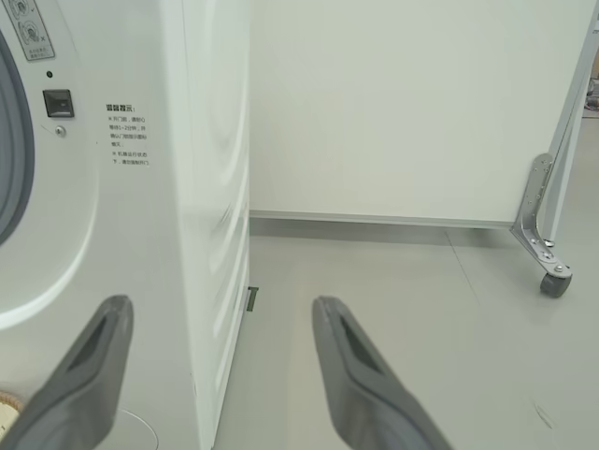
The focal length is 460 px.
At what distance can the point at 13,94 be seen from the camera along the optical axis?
363 mm

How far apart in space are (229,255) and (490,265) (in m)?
0.714

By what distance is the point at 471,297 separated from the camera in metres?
1.024

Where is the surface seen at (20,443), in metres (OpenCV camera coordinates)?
(-0.044, 0.035, 0.062)

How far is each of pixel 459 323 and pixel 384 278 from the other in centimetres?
19.6

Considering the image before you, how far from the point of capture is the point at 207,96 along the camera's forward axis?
479 millimetres

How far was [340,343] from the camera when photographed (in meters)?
0.112

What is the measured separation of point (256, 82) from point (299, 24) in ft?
0.422

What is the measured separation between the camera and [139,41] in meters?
0.338

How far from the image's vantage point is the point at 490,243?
124.7 cm

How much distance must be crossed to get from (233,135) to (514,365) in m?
0.615

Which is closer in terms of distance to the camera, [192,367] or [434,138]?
[192,367]

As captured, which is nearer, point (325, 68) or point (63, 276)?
point (63, 276)

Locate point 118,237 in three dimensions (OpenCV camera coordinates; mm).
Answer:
(-162, 8, 397)

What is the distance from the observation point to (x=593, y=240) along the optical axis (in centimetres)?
128.0

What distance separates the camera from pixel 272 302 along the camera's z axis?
969mm

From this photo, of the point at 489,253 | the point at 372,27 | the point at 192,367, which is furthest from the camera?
the point at 489,253

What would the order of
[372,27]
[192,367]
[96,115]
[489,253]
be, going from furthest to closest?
[489,253] → [372,27] → [192,367] → [96,115]

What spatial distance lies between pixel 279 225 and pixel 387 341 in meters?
0.542

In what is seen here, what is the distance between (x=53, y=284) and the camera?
0.432 metres

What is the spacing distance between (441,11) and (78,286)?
0.827 meters

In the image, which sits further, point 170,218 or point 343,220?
point 343,220

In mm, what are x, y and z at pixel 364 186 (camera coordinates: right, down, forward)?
(140, -82, 1101)
